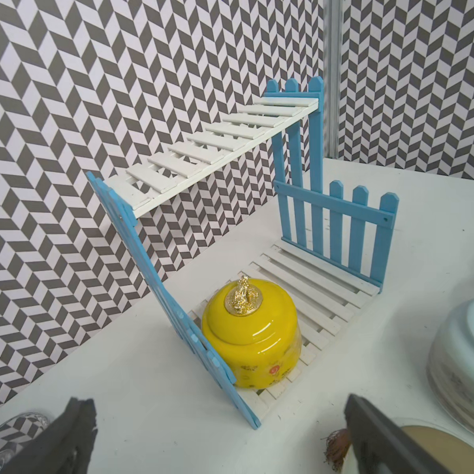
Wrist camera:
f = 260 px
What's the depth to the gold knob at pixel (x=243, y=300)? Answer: 338 millimetres.
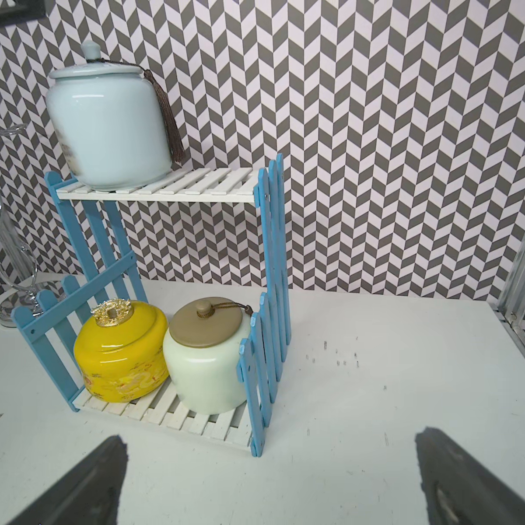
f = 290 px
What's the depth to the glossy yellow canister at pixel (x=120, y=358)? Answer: 381 millimetres.
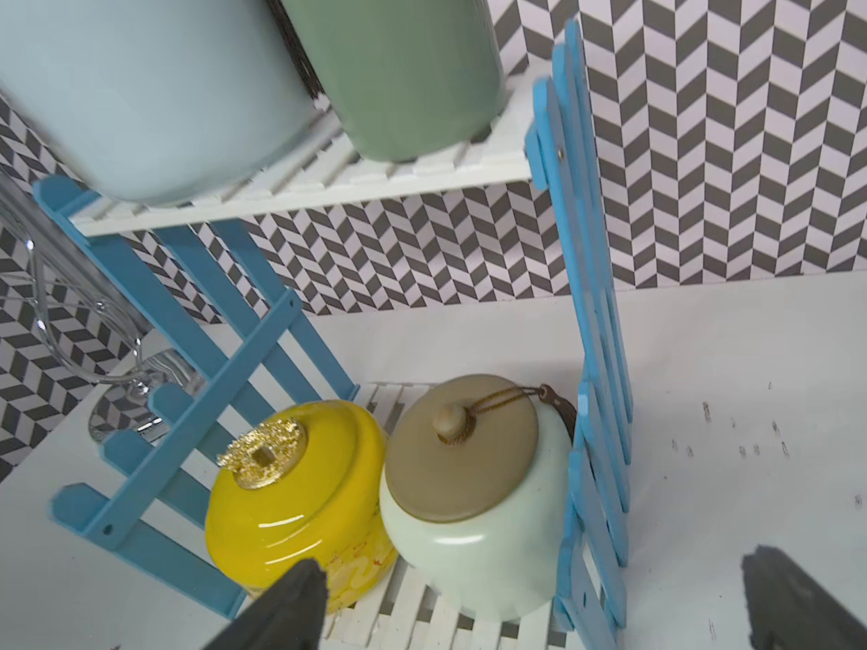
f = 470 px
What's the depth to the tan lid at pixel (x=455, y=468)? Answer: 269 millimetres.
